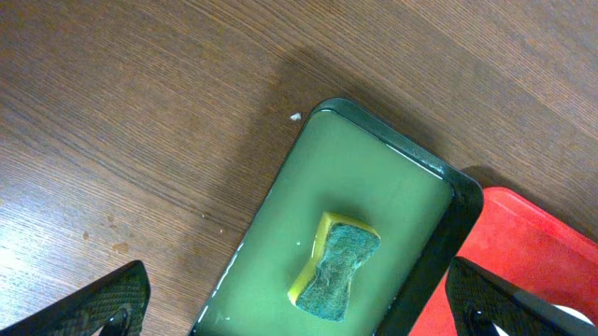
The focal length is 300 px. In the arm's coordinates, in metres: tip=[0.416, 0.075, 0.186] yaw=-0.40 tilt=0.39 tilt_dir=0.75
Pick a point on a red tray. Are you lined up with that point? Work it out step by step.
Red tray: pixel (521, 244)
Spot straight below the gripper: (264, 182)
Offset right in the picture ≈ 0.290 m
Offset up in the picture ≈ -0.075 m
Picture right, in the arm's axes = (cos(yaw), sin(yaw)) = (cos(-0.40), sin(-0.40)) = (0.921, -0.389)
Picture up, in the arm's axes = (-sin(yaw), cos(yaw)) = (0.389, 0.921)
Move = offset right × picture right + offset up × picture up = 0.290 × (0.921, -0.389) + (-0.075) × (0.389, 0.921) = (0.238, -0.182) m
New position = tip + move = (0.416, 0.075) + (0.238, -0.182) = (0.654, -0.107) m
Length of the move = √(0.238² + (-0.182)²) = 0.300 m
Lined up (within 0.02 m)? 0.300 ≥ 0.02, so no
